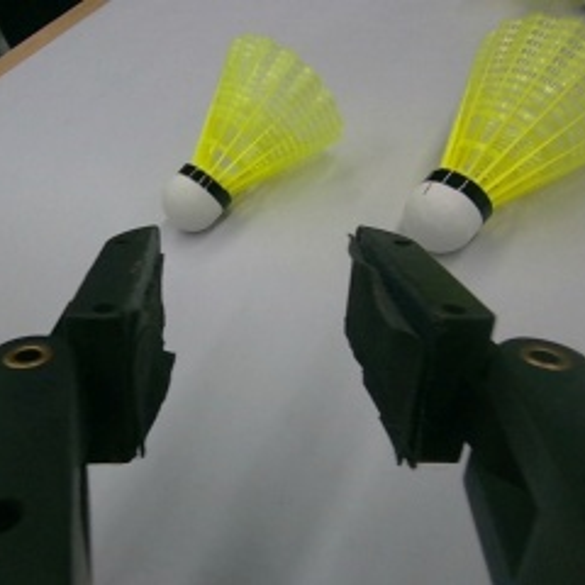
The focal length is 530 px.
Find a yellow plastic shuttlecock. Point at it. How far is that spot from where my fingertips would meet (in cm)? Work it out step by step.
Where the fingertips would meet: at (270, 323), depth ≈ 11.2 cm
Yellow plastic shuttlecock: at (556, 101), depth ≈ 17.5 cm
Forward = object depth − fingertip depth = 17.5 − 11.2 = 6.3 cm
Right of the fingertips ≈ 10.2 cm
Down from the fingertips ≈ -7.1 cm
Total distance = √(forward² + right² + down²) = √(6.3² + 10.2² + (-7.1)²) = 13.9 cm
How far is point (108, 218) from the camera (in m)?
0.26
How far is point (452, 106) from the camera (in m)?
0.26
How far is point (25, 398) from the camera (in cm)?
6.8
